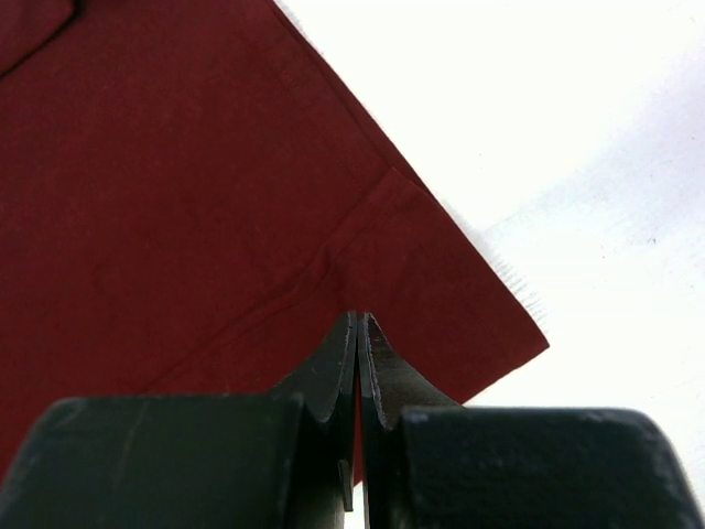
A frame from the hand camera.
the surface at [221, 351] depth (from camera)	237 millimeters
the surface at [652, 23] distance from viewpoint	208 millimeters
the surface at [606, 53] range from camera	210 millimeters
